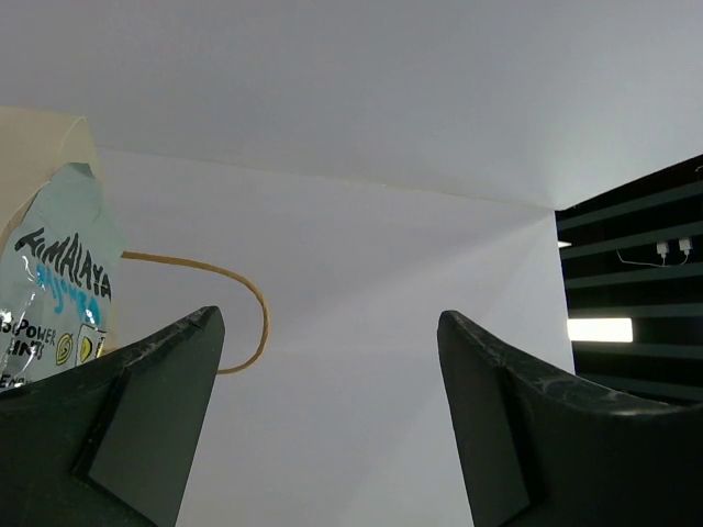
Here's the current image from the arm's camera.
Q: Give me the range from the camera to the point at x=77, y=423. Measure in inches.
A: 2.8
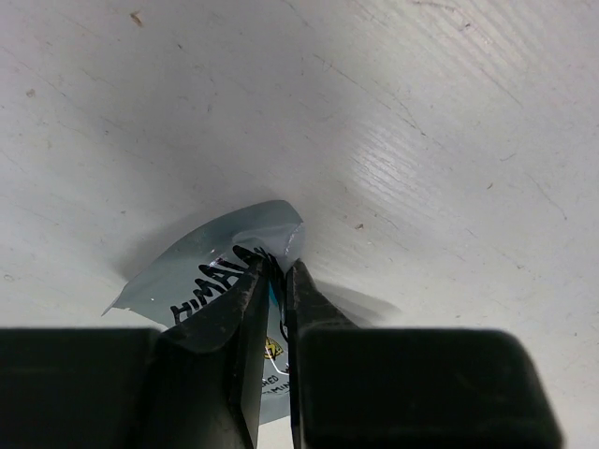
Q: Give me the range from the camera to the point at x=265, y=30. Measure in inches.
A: 3.9
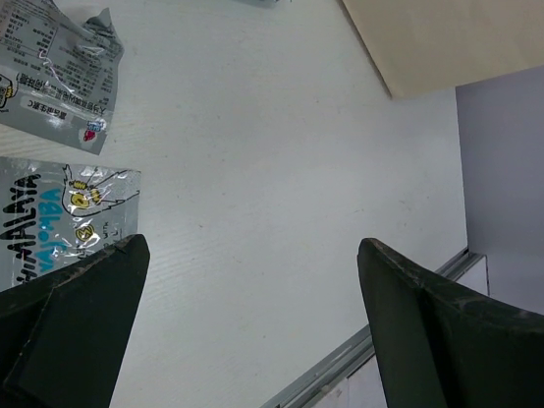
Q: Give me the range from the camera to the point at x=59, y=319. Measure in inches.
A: 3.4
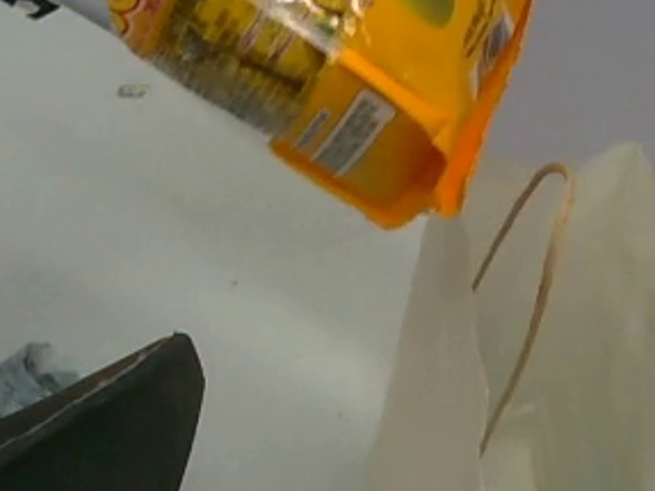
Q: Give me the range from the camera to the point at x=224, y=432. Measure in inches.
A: 26.7
